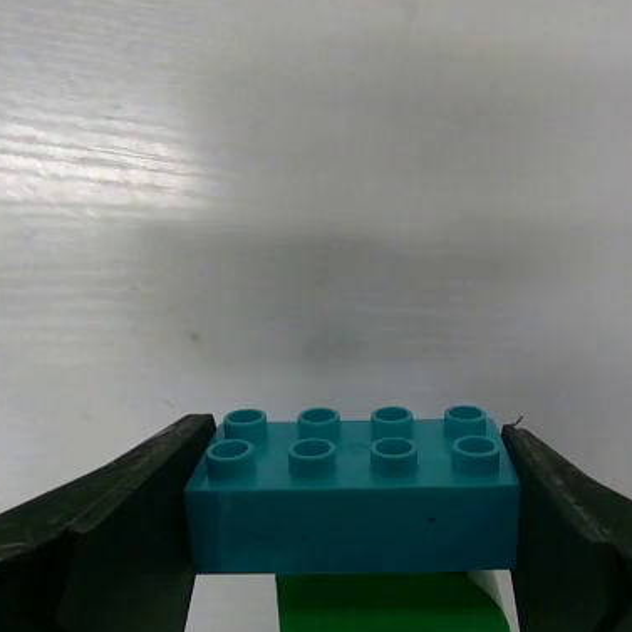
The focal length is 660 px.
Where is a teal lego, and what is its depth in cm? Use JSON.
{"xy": [354, 492], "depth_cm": 12.2}
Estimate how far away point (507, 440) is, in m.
0.135
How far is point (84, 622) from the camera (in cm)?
8.4
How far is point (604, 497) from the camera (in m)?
0.098
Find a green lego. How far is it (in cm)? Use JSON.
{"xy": [386, 611], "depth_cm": 13.5}
